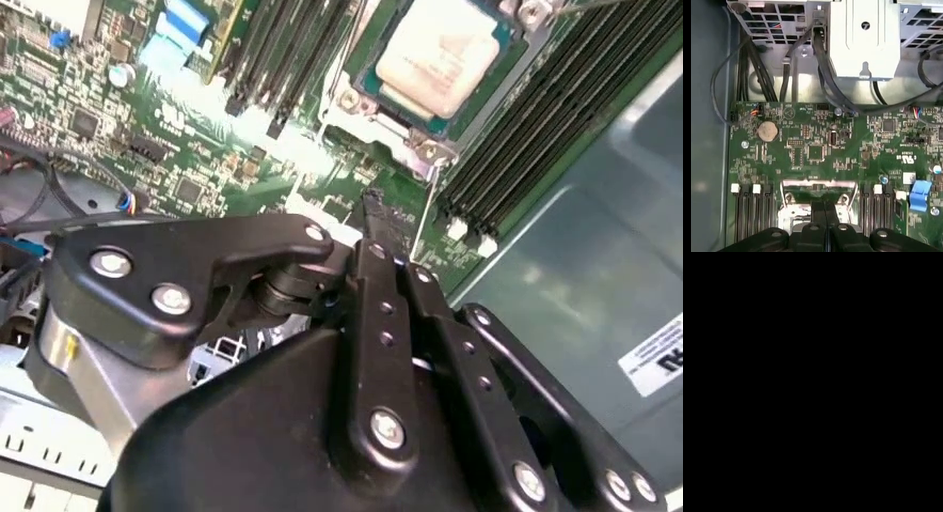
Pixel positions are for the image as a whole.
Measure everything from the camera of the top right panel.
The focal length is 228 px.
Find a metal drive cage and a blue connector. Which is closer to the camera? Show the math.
Metal drive cage: at (862, 29), depth ≈ 15.3 cm
Blue connector: at (920, 195), depth ≈ 22.5 cm
Comparison: 15.3 < 22.5
Closer: metal drive cage
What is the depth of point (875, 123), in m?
0.233
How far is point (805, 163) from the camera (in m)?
0.230
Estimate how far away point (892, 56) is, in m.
0.153
